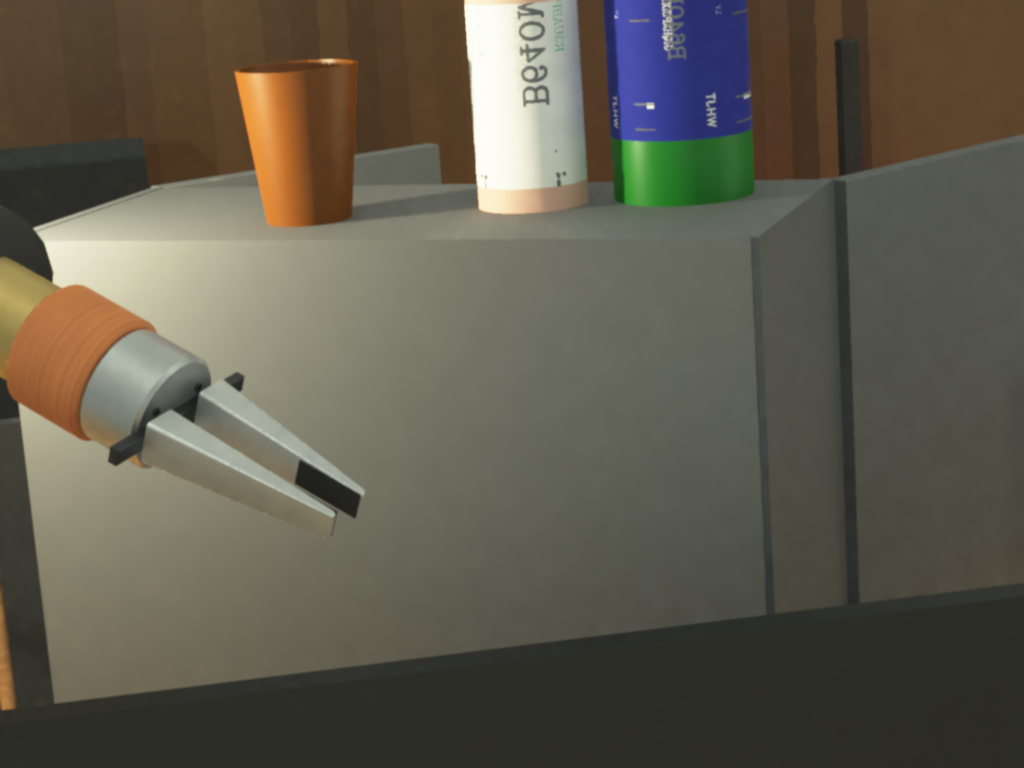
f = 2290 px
Input: How far off is the cup near (302, 138) from whoever took this picture?
a. 82 cm b. 28 cm c. 140 cm d. 48 cm
Output: c. 140 cm
Input: What's the range from the camera to the spot at (47, 596)?
a. 90 cm b. 149 cm c. 248 cm
Output: b. 149 cm
Input: What distance is the spot at (235, 638) from the camera at?
a. 697 cm b. 145 cm c. 245 cm d. 413 cm
Output: b. 145 cm
Input: Is the spot at (215, 461) farther from the camera than the spot at (815, 564)?
a. Yes b. No
Output: b. No
Input: Under 300 cm from the camera, the spot at (315, 113)?
a. Yes b. No
Output: a. Yes
Input: From where this photo was taken, how far away is the spot at (629, 150)?
a. 396 cm b. 141 cm c. 236 cm
Output: b. 141 cm
Input: how far away is the spot at (339, 457) from the camera in this shot
a. 264 cm b. 139 cm
Output: b. 139 cm
